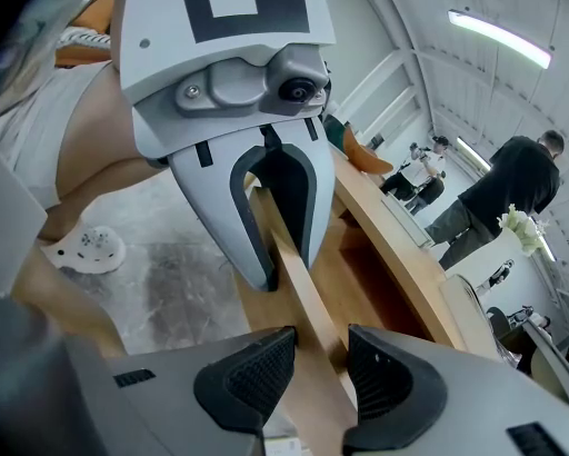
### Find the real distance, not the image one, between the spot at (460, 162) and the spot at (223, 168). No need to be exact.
213 inches

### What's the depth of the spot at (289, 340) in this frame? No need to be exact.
3 inches

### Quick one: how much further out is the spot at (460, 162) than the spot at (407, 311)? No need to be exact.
98 inches

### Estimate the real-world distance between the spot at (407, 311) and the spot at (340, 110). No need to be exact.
143 inches

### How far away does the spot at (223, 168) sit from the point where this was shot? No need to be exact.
4 inches

